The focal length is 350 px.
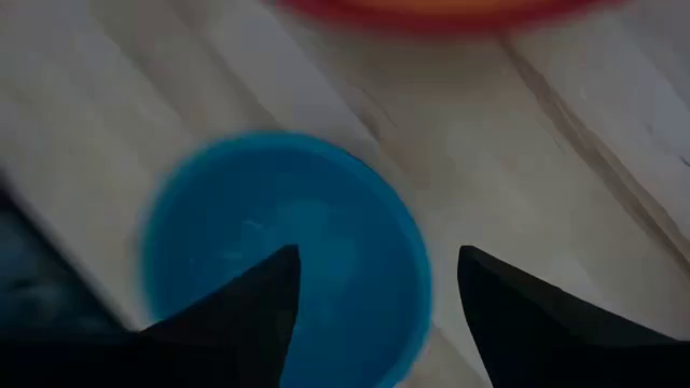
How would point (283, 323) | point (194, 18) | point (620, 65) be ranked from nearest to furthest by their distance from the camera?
point (283, 323), point (620, 65), point (194, 18)

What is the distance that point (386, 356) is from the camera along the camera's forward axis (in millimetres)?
189

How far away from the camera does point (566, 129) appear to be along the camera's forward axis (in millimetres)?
200

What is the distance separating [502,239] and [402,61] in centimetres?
12.6

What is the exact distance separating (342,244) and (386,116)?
3.43 inches

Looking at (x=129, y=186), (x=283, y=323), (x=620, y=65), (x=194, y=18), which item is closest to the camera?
(x=283, y=323)

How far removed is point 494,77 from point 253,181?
15.2 centimetres

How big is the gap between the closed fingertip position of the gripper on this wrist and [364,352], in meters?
0.118

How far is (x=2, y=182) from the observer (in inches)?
11.34

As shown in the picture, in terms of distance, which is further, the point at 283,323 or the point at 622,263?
the point at 622,263

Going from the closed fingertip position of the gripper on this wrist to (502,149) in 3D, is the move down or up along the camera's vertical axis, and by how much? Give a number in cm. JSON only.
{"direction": "up", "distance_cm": 4.7}

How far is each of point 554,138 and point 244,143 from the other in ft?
0.569

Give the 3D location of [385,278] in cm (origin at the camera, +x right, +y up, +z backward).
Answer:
(2.1, -4.7, -20.1)

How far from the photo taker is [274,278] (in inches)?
3.08

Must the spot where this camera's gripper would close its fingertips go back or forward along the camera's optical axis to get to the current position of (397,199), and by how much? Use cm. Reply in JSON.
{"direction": "forward", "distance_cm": 5.5}

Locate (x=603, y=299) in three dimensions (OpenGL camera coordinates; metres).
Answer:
(0.157, -0.063, -0.214)

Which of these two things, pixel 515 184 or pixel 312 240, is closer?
pixel 515 184

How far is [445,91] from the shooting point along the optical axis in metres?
0.209

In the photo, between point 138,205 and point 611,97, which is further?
point 138,205

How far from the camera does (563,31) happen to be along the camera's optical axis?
19.1 centimetres

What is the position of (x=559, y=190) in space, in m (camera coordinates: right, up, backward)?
(0.125, 0.004, -0.207)

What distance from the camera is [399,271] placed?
0.606 feet

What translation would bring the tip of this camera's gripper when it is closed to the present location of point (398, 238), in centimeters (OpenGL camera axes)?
(1.5, -0.3, -6.7)

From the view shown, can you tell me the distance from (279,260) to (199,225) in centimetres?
13.1

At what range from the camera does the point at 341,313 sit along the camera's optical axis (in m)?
0.223

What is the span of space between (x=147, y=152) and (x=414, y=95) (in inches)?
7.73

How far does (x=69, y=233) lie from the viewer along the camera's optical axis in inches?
11.31
